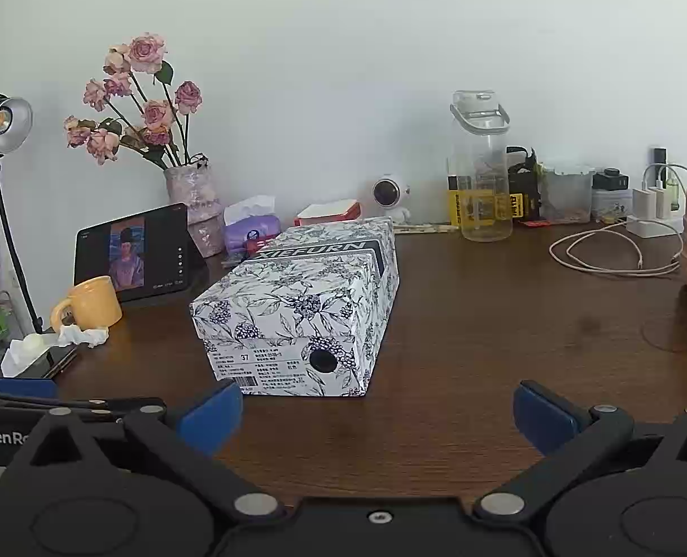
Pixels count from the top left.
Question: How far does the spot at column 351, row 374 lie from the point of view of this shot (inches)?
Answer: 14.3 inches or so.

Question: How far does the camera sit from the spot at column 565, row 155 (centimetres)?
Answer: That's 81.5 centimetres.

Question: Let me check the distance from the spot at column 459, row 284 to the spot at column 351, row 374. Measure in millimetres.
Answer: roughly 278 millimetres

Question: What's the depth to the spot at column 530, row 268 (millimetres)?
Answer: Somewhere near 592 millimetres.

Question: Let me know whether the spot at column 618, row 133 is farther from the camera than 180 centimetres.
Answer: no

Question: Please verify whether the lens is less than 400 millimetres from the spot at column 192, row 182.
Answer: no

